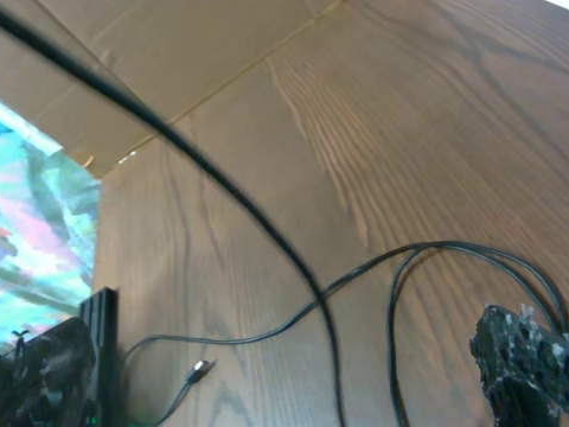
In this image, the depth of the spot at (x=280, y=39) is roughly 30.4 inches.
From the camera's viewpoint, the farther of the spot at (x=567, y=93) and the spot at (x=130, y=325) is the spot at (x=130, y=325).
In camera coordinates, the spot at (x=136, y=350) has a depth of 20.7 inches.
